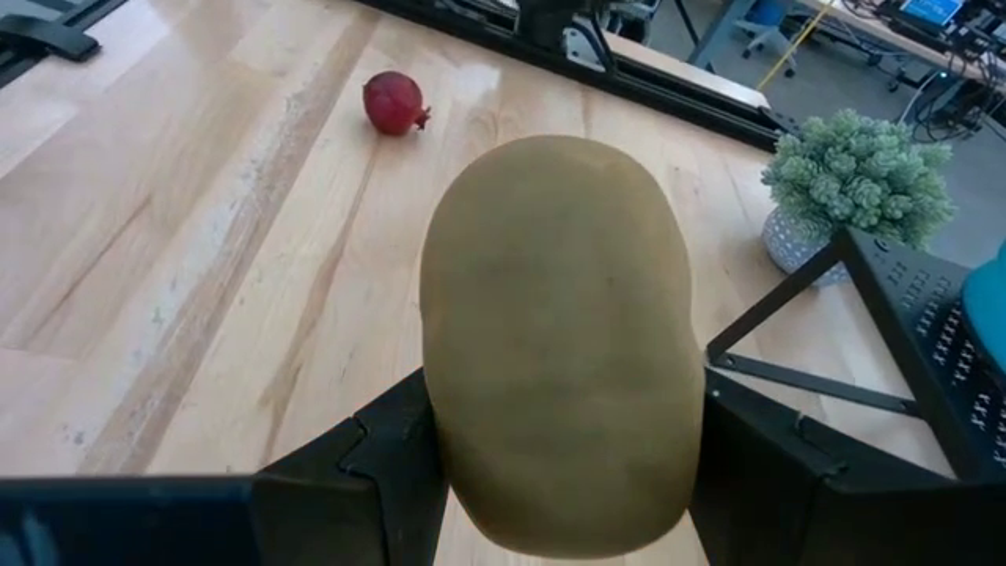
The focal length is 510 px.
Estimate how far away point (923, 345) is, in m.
0.240
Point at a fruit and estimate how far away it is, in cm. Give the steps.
Pixel: (563, 359)
Opposite edges: (424, 365), (692, 331)
Apparent size = sqrt((692 - 424)^2 + (365 - 331)^2) = 270 px
True size: about 4.2 cm
Distance from the camera = focal length * true size / apparent size = 510 * 4.2 / 270 = 7.9 cm
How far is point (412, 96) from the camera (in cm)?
41.0
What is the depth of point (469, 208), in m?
0.082
